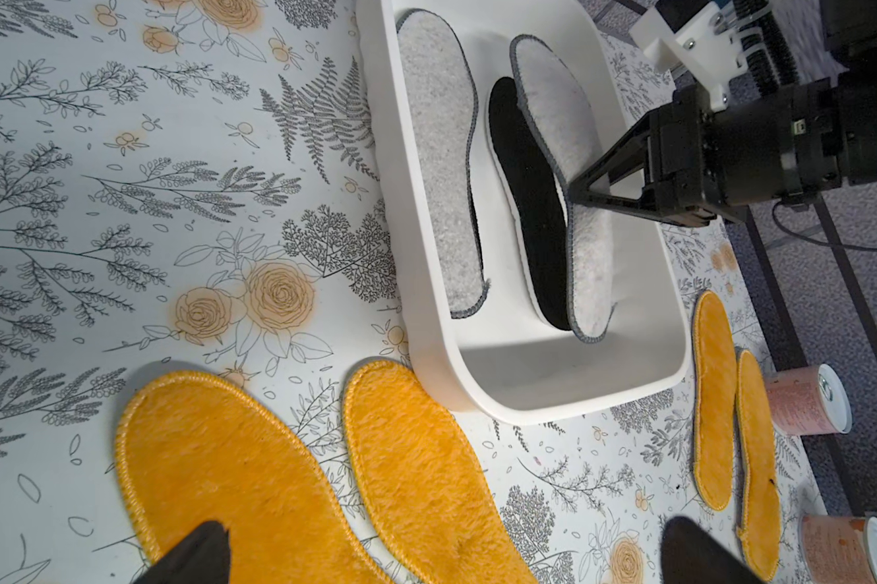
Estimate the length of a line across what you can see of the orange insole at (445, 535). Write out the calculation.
Physical span ≈ 7.1 cm
Endpoints: (399, 560), (496, 509)
Span in pixels = sqrt((496 - 399)^2 + (560 - 509)^2) = 110 px
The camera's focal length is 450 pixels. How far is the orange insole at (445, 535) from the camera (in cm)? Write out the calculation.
Distance from the camera = focal length * physical span / span in pixels = 450 * 7.1 / 110 = 29.0 cm
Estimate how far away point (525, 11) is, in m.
0.411
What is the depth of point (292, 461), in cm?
24.0
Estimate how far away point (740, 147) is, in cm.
24.9
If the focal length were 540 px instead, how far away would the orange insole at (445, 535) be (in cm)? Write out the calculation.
Distance from the camera = focal length * physical span / span in pixels = 540 * 7.1 / 110 = 34.9 cm
